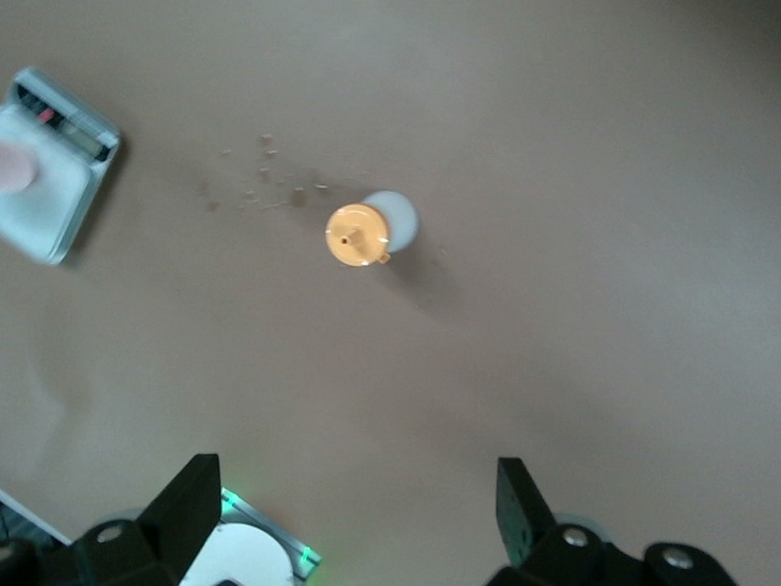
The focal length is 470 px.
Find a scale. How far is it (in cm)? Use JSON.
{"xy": [46, 122], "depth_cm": 57.2}
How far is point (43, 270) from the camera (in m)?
0.65
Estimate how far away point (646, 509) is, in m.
0.59
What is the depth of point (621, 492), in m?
0.59
